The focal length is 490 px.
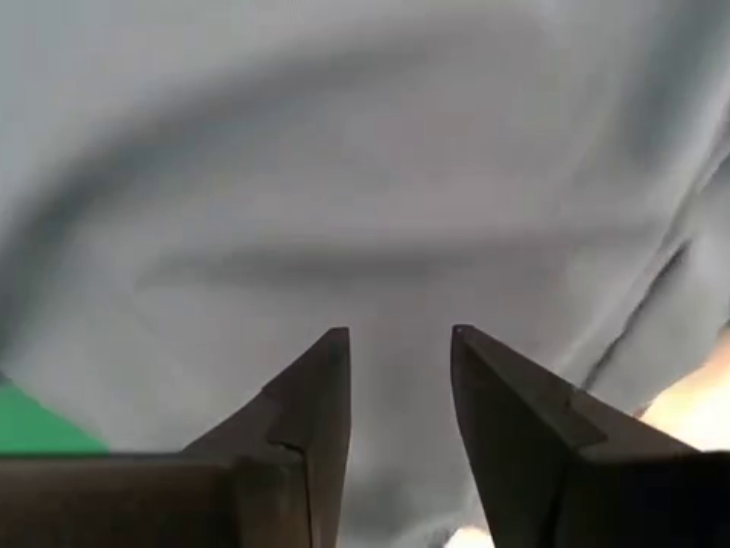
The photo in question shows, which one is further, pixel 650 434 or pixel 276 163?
pixel 276 163

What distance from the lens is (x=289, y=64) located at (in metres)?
0.174

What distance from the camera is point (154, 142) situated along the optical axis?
173 mm

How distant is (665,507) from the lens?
44mm

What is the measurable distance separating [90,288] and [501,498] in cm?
17.0

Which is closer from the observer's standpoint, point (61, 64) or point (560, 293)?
point (61, 64)

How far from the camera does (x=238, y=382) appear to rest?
0.208m

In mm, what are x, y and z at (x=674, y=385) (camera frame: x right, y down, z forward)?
(168, 61, 270)

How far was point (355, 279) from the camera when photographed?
0.212 metres

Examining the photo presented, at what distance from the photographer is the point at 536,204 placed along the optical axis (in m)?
0.220

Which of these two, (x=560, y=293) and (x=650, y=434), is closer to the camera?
(x=650, y=434)

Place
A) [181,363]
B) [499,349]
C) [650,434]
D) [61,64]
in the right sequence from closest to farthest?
[650,434], [499,349], [61,64], [181,363]

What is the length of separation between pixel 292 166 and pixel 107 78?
0.231 ft

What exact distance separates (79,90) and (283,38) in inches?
2.76

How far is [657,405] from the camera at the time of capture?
0.267m

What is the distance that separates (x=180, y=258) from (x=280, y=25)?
3.66 inches

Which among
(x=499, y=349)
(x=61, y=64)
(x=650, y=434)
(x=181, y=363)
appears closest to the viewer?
(x=650, y=434)

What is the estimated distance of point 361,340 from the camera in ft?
0.727

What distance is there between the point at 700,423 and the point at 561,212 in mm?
149

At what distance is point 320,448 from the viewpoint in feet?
0.215

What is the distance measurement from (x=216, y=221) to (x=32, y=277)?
0.231ft

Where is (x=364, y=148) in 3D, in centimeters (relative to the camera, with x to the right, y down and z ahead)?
(0.0, -5.0, 19.7)

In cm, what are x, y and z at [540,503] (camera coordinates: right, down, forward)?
(2.4, 3.1, 6.7)
